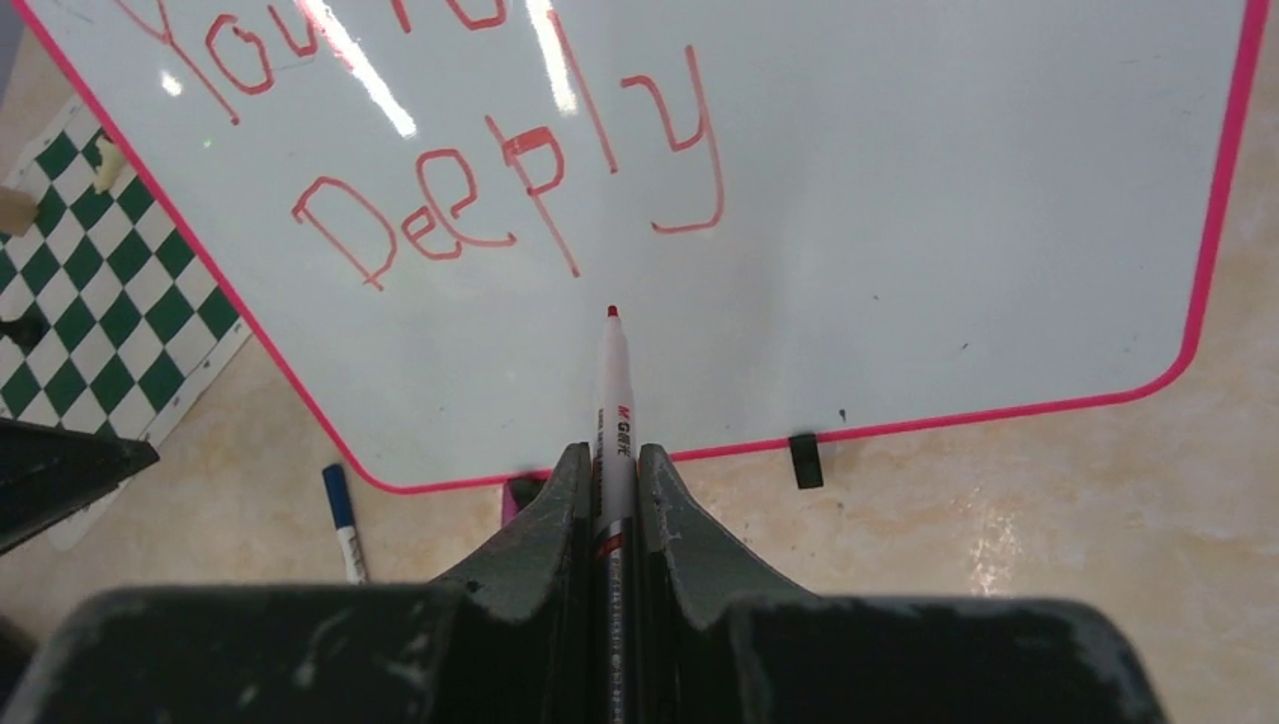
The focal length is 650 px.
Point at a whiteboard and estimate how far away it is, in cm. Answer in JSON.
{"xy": [881, 196], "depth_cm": 24.8}
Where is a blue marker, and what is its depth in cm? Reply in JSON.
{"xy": [335, 478], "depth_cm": 42.0}
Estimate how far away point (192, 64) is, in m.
0.249
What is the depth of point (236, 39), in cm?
24.0
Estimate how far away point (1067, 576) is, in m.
0.301
